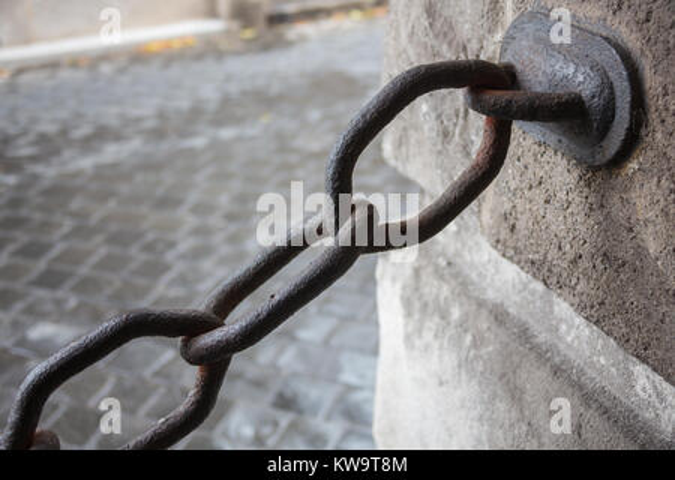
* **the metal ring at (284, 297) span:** 128 mm
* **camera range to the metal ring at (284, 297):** 615 mm
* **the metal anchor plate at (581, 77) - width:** 103 mm
